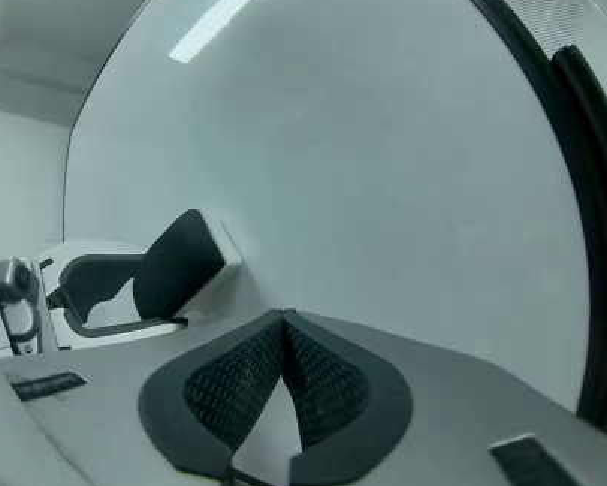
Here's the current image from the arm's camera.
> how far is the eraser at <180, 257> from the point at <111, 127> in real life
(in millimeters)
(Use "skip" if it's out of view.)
distance from the point at <111, 127> to the eraser at <180, 257> is roughly 381 mm
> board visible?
yes
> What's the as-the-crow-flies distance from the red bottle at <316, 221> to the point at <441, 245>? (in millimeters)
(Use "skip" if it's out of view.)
skip
